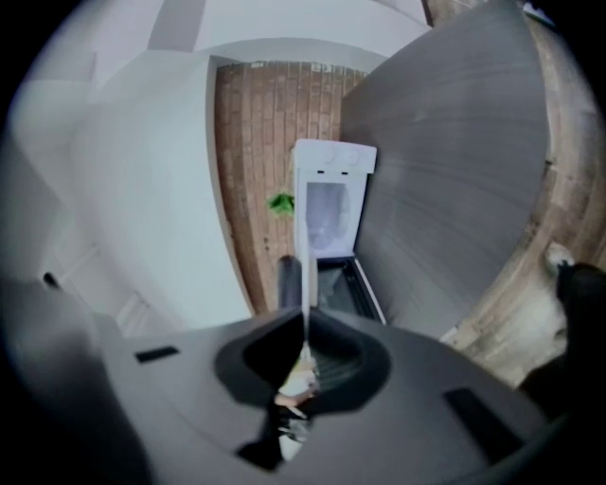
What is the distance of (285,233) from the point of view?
2.983 ft

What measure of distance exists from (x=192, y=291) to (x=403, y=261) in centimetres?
139.5

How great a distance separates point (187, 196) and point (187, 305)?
43.54 inches

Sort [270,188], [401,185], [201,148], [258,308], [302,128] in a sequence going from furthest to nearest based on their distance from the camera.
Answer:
[258,308]
[270,188]
[302,128]
[201,148]
[401,185]

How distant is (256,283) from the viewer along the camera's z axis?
1.118 m

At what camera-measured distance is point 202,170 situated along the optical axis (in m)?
0.553

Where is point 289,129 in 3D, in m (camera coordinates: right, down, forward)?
(-0.083, -0.555, 0.611)

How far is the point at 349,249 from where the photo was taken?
571 mm

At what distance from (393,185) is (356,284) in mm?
342

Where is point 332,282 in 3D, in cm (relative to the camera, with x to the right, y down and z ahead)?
(9.9, 15.7, 50.3)

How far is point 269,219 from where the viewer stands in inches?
33.53

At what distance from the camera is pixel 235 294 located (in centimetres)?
98.5

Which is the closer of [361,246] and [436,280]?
[436,280]

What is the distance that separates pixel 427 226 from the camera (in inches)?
9.45

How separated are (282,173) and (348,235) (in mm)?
485

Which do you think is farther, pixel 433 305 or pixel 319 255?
pixel 319 255

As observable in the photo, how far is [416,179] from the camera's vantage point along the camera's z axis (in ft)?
0.834
